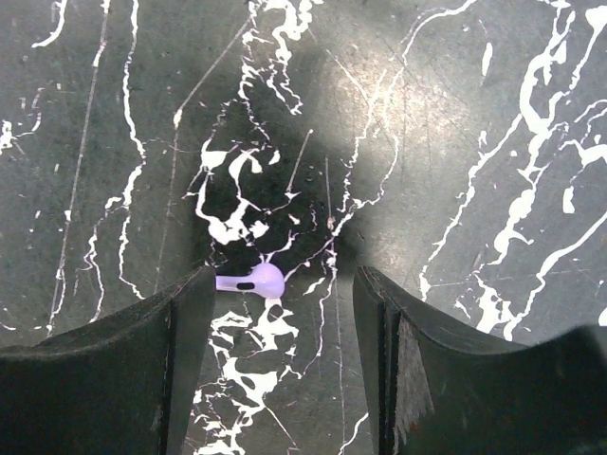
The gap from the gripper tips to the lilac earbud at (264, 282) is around 1.9 centimeters.
